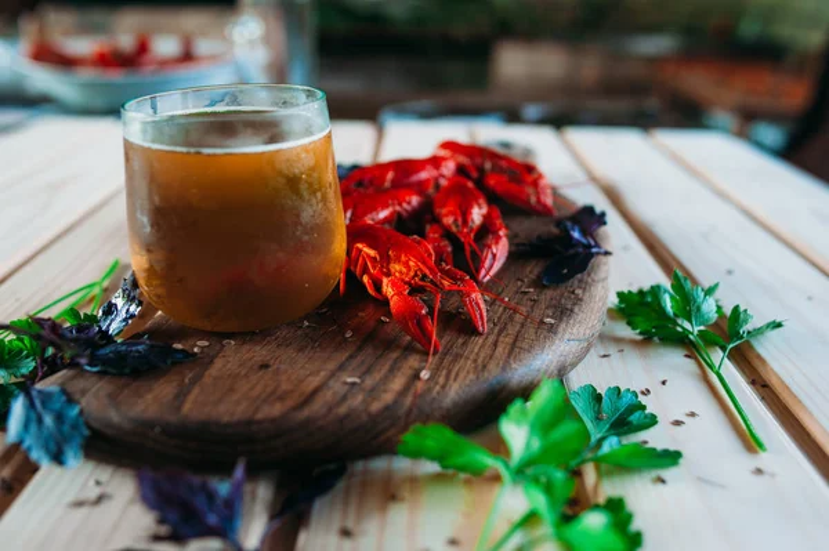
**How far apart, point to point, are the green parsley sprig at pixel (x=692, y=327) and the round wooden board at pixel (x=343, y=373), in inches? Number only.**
6.3

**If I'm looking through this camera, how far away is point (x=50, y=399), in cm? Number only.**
32.2

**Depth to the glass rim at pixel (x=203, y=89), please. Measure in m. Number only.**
0.368

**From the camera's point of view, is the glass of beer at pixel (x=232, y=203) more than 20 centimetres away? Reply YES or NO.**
YES.

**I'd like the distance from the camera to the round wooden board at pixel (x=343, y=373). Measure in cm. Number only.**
34.5

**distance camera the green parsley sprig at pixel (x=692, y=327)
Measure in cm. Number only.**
40.5

